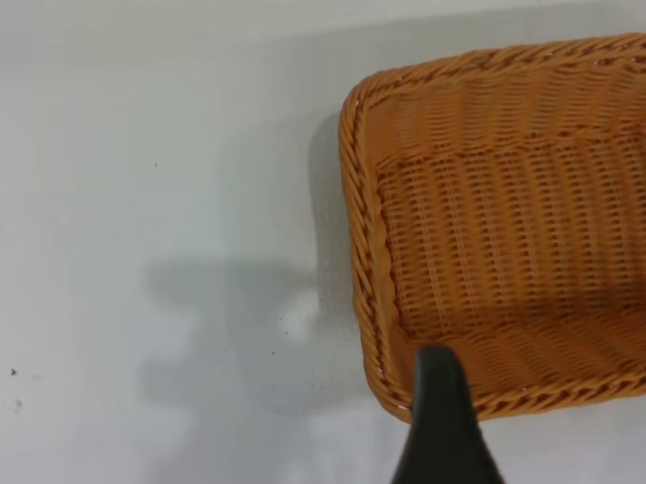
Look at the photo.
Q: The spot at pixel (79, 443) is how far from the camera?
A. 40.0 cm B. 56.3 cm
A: A
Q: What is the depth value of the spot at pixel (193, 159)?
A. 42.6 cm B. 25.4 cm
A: A
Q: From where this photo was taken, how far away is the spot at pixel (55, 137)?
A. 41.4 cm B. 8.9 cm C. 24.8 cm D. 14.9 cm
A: A
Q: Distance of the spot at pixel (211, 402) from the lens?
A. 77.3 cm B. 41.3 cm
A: B
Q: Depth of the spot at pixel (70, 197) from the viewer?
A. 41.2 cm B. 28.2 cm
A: A
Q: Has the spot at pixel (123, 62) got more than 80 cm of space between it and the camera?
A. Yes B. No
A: B
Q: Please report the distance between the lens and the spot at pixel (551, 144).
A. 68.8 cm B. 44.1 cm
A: B
